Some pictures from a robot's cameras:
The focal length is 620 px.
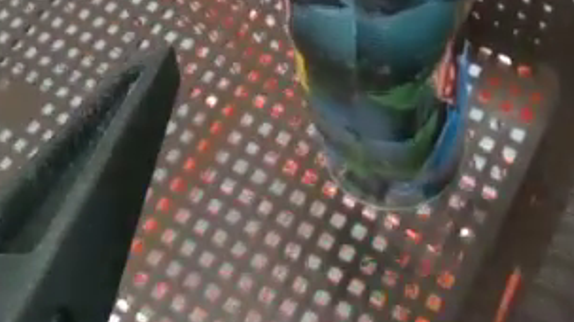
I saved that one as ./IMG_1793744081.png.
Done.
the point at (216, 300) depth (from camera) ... 0.292 metres
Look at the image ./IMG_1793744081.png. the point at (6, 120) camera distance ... 0.338 metres
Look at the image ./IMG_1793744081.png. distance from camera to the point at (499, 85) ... 0.290 metres
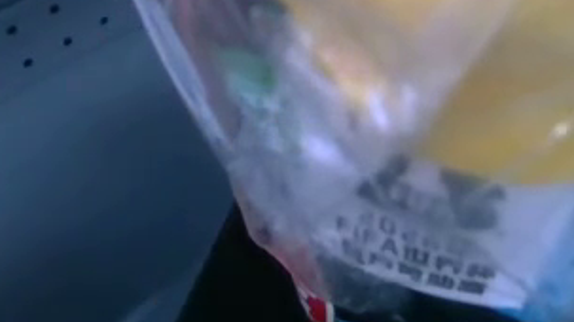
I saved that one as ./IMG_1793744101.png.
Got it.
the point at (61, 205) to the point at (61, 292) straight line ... 0.047 metres
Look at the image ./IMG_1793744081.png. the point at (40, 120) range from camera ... 0.334 metres
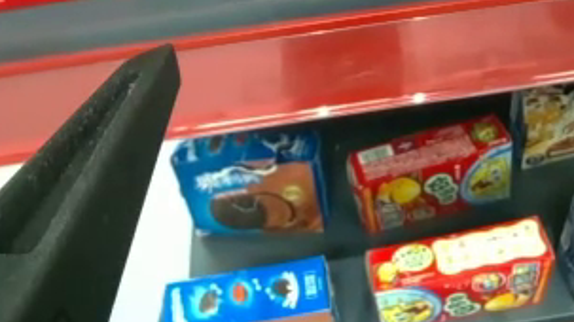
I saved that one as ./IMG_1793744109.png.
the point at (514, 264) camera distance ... 0.485 metres
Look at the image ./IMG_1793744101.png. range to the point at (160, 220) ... 0.316 metres
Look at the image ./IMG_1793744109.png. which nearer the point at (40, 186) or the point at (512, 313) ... the point at (40, 186)
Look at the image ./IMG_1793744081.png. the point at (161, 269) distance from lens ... 0.301 metres
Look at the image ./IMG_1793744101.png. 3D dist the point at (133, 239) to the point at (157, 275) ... 0.024 metres
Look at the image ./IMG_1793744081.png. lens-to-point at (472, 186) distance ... 0.280 metres
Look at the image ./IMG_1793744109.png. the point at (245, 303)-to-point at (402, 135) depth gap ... 0.076 metres
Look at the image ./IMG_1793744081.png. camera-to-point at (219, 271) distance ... 0.296 metres
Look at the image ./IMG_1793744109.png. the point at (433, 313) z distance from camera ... 0.526 metres
